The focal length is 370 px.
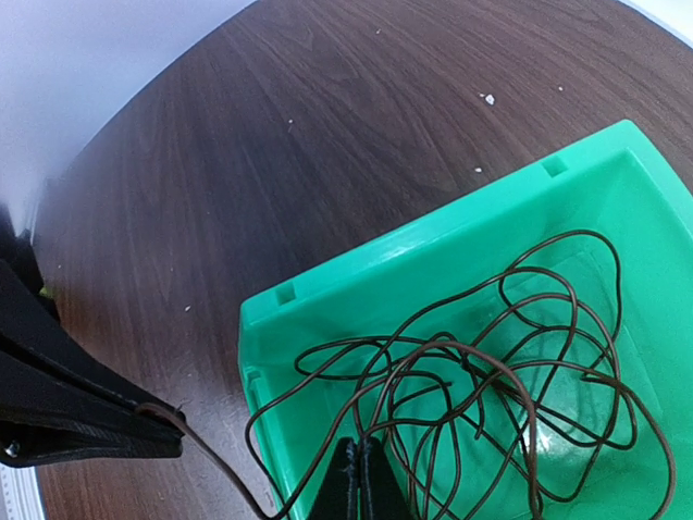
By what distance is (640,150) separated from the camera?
8.2cm

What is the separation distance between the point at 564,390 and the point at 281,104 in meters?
0.270

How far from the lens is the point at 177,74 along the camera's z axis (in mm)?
382

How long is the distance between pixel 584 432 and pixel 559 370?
0.030m

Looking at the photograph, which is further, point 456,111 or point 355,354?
point 456,111

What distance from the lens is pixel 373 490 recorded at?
0.067 m

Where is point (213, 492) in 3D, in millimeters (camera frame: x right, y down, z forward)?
(-78, 135, 176)

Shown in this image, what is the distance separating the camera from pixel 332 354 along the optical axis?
151 millimetres

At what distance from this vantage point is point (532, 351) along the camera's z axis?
0.473ft

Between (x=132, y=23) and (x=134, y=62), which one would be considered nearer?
(x=132, y=23)

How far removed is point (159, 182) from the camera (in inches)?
11.85

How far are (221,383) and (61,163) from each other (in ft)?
1.775

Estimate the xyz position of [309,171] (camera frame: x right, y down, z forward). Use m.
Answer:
(-0.024, -0.057, 0.234)

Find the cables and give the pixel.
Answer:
(489, 369)

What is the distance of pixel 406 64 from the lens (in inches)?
9.49

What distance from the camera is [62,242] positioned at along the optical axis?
1.159ft

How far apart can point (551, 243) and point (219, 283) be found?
0.191 m

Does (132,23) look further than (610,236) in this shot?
Yes
